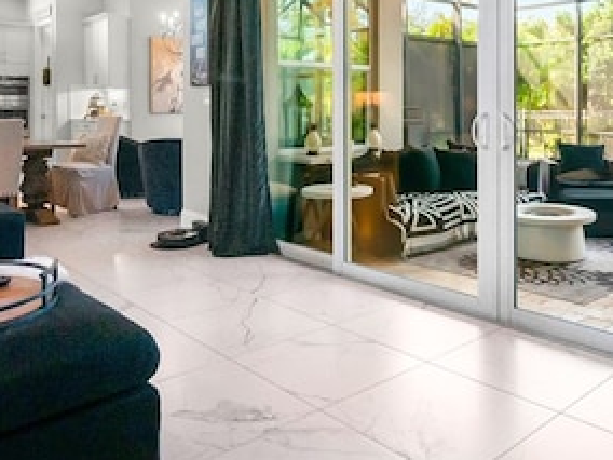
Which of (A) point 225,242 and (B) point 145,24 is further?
(B) point 145,24

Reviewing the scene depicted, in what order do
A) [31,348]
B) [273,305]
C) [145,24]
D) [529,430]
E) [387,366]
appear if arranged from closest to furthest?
[31,348]
[529,430]
[387,366]
[273,305]
[145,24]

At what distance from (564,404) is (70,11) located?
28.1ft

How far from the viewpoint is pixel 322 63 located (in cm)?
414

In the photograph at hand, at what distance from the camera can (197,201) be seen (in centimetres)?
515

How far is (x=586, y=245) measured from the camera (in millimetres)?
4256

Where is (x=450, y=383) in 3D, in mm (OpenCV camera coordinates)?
(569, 573, 2506)

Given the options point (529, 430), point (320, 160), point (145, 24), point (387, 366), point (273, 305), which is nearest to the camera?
point (529, 430)

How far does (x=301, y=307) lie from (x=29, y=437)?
6.25 ft

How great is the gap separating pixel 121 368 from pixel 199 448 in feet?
1.72

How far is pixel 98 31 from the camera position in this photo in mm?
8514

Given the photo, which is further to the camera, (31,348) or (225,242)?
(225,242)

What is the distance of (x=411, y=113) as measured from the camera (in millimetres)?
3716

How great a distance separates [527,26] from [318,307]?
72.7 inches

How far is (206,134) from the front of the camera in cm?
492

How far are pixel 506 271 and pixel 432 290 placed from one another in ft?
1.65

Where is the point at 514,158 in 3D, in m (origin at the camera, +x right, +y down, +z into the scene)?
(1.02, -0.36, 2.91)

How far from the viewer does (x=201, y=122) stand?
16.2 ft

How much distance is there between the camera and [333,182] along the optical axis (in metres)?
4.10

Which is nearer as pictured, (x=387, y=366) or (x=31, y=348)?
(x=31, y=348)

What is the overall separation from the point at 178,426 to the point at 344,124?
2250 millimetres

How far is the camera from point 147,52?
862cm

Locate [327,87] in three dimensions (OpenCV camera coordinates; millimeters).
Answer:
(147, -999, 4115)
